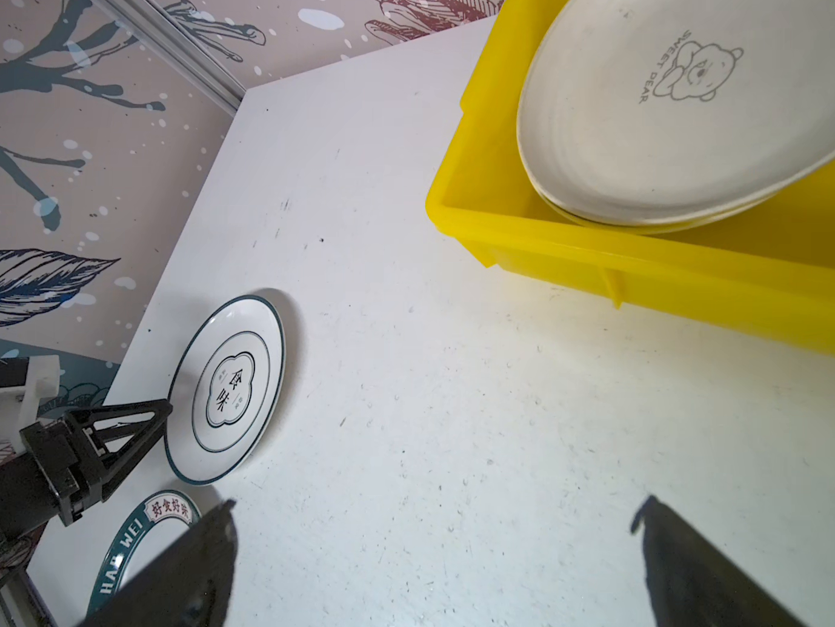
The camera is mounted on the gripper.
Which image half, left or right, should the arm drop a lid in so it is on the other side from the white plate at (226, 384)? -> right
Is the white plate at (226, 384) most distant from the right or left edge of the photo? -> right
